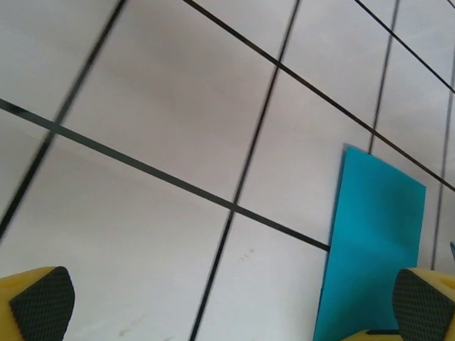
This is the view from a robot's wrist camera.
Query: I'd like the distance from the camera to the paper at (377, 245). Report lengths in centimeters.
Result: approximately 24.6 cm
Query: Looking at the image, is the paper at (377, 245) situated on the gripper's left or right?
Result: right
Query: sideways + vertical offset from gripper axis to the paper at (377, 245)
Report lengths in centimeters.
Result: right by 10.9 cm / down by 9.3 cm
